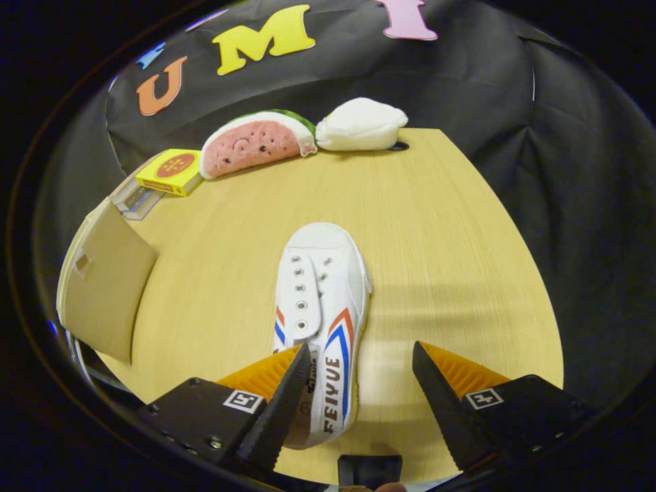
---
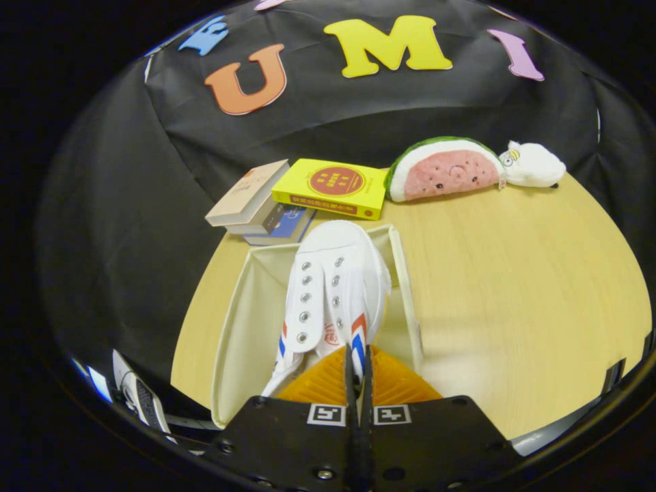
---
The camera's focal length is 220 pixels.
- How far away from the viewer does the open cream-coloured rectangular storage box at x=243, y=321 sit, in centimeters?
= 24.1
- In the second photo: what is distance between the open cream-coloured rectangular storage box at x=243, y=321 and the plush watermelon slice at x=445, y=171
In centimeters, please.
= 48.9
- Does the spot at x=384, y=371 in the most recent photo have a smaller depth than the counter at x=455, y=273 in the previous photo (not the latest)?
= yep
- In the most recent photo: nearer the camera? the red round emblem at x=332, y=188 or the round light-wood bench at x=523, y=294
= round light-wood bench
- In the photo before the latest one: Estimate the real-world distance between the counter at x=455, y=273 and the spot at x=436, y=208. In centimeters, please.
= 12.0
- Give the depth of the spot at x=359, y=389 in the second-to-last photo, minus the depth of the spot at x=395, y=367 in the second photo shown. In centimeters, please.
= 3.9
